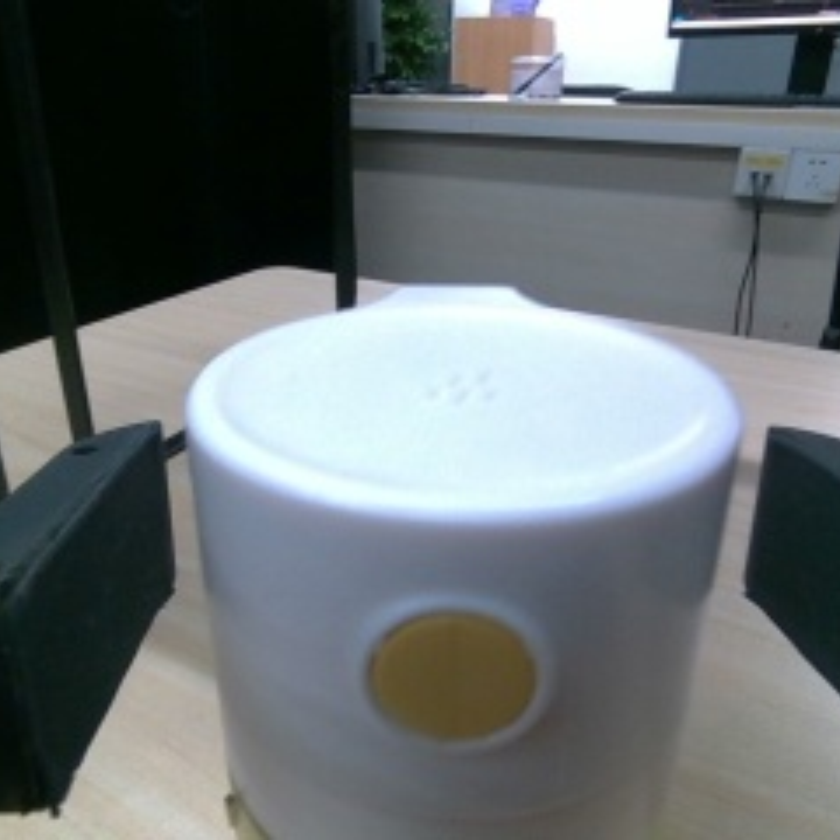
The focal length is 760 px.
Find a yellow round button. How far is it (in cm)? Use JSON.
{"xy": [453, 677], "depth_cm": 6.9}
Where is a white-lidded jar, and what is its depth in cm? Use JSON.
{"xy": [463, 446], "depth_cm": 7.2}
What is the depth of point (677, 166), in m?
1.421
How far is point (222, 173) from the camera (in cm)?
150.4
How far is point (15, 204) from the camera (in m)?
1.311
